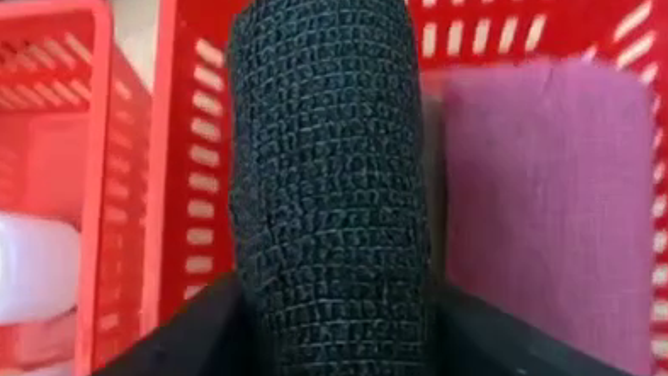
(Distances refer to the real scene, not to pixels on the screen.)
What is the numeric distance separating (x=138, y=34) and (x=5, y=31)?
0.056 m

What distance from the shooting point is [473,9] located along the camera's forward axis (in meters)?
0.139

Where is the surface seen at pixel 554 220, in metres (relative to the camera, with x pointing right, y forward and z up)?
(0.042, 0.110, -0.006)

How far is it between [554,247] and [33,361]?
0.167 metres

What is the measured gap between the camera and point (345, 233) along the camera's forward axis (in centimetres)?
8.6

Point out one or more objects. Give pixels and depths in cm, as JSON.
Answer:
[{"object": "pink roll", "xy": [549, 201], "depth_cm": 11.1}, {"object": "black roll", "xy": [328, 184], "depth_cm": 8.9}]

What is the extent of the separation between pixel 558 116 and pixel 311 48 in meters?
0.051

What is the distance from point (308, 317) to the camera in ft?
0.273

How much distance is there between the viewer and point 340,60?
0.095 meters

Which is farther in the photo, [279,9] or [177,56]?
[177,56]

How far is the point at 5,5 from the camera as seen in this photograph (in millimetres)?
129

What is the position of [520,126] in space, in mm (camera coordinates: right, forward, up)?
(36, 113, 12)

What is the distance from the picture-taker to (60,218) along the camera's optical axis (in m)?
0.182

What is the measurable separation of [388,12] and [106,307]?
8.5 centimetres

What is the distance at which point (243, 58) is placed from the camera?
0.102 meters

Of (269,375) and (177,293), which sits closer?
(269,375)

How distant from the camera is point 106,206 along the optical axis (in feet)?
0.388
